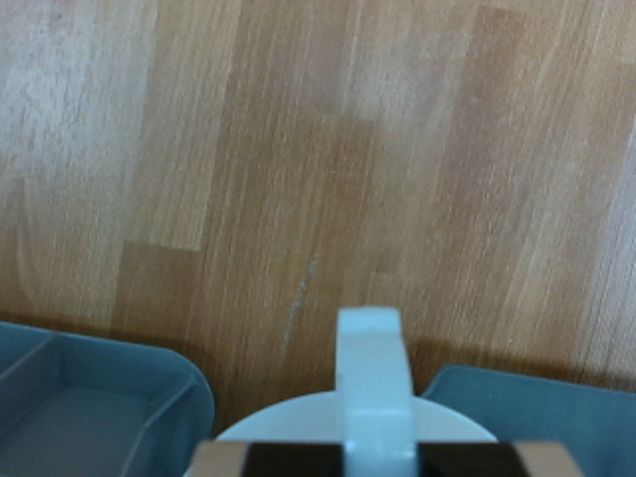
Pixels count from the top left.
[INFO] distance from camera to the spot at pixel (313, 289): 22.9 cm.
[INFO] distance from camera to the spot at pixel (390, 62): 21.7 cm.
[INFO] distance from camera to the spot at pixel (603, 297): 23.5 cm.
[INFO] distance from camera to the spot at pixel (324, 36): 21.5 cm.
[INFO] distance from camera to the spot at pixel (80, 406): 20.1 cm.
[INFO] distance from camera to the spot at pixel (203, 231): 22.3 cm.
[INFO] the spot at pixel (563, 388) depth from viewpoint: 21.7 cm.
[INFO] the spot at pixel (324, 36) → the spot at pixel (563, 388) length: 15.0 cm.
